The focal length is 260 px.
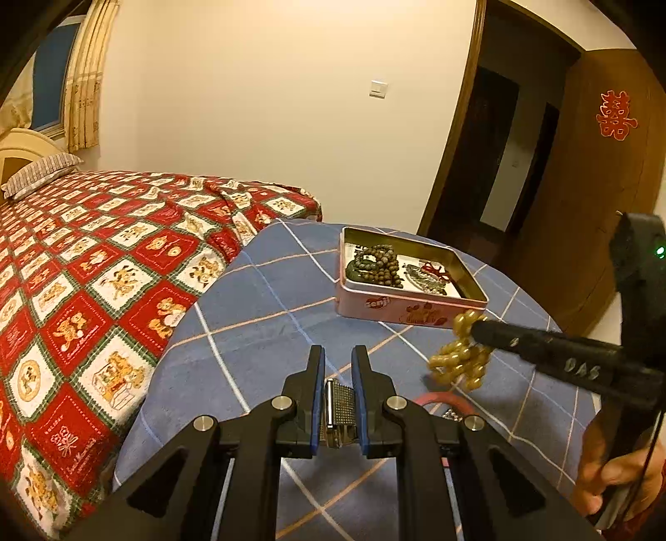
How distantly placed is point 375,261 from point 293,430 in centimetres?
30.5

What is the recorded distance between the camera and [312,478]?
0.140 meters

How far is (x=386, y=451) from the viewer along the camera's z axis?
6.5 centimetres

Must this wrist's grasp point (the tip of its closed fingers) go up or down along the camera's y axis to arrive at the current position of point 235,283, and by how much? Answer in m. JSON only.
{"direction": "up", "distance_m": 0.039}

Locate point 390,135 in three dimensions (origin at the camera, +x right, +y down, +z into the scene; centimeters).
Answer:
(30.4, -84.1, 122.4)

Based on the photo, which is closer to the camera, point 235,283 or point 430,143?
point 235,283

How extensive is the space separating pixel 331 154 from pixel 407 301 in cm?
132.3

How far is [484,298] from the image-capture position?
0.302 metres

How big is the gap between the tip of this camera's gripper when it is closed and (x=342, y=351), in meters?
0.125

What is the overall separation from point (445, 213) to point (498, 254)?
84.3cm

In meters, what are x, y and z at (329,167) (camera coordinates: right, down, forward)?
(-0.038, -0.699, 1.393)

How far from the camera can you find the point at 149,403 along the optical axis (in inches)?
5.98

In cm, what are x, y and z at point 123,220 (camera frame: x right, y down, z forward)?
(-43.1, -13.4, 37.5)

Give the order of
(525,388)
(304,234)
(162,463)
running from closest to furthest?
(162,463) < (525,388) < (304,234)

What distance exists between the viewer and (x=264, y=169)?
4.756ft

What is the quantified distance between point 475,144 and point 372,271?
3.026m

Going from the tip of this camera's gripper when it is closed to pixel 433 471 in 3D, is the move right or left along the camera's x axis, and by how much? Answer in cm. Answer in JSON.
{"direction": "right", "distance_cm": 2.5}

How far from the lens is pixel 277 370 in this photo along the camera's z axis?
21.4cm

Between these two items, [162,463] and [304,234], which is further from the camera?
[304,234]

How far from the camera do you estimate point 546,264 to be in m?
1.172

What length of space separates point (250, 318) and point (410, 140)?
4.527 feet

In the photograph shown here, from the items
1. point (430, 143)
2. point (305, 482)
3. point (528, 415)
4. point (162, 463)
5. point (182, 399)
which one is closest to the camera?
point (162, 463)

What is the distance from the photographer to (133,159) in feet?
4.843

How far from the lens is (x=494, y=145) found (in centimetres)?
227.4

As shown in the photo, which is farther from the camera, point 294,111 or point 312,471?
point 294,111

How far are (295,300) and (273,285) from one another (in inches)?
1.39

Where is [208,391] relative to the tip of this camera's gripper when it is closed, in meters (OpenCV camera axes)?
(-0.101, 0.049, 0.044)
